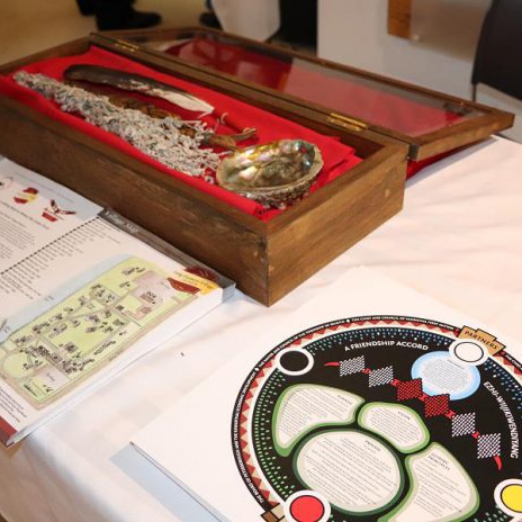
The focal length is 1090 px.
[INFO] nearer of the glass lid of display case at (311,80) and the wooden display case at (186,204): wooden display case
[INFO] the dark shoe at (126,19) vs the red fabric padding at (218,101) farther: dark shoe
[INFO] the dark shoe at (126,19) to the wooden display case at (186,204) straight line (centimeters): 273.2
